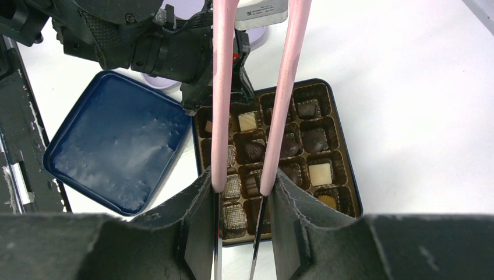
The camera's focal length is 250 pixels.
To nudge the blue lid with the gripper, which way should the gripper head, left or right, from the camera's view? Left
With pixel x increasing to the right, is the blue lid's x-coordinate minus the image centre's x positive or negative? Negative
